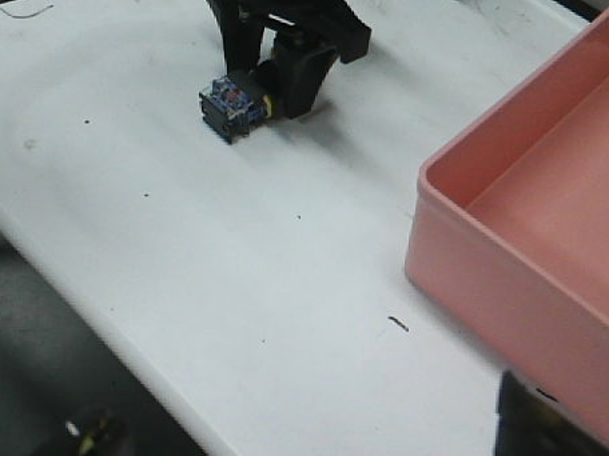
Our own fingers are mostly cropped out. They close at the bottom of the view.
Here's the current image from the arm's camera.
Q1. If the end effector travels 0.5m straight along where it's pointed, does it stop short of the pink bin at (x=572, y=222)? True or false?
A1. false

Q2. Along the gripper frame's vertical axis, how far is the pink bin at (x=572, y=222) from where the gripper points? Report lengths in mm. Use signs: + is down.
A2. 59

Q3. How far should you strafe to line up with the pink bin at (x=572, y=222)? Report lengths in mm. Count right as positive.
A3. 186

